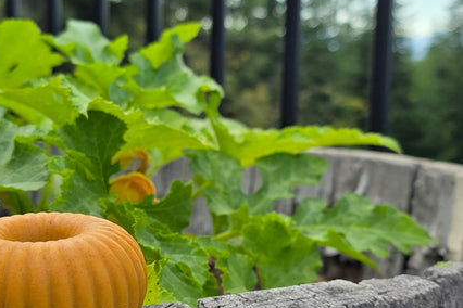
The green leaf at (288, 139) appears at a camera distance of 0.82 m.
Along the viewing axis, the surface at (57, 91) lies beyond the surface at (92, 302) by 0.15 m.
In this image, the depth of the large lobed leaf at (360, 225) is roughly 0.81 m.
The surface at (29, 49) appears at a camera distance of 0.87 m.
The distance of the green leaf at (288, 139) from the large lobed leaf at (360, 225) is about 0.10 m.
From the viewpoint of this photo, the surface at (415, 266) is 0.93 m away.
